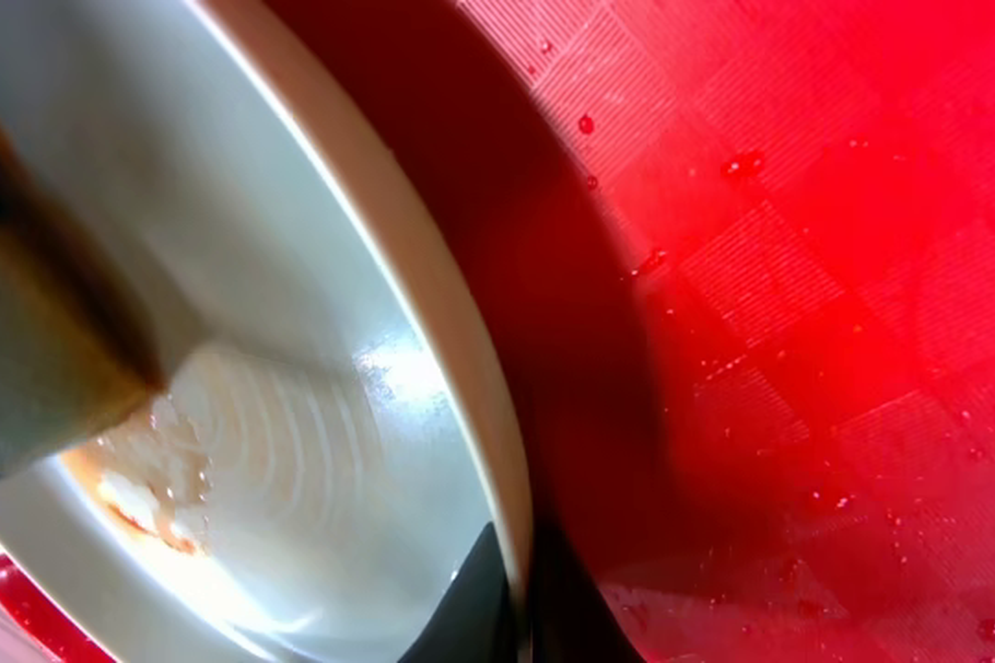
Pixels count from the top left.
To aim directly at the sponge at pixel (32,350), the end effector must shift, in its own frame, up.
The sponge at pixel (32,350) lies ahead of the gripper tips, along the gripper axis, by 26 millimeters.
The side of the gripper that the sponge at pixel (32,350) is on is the left.
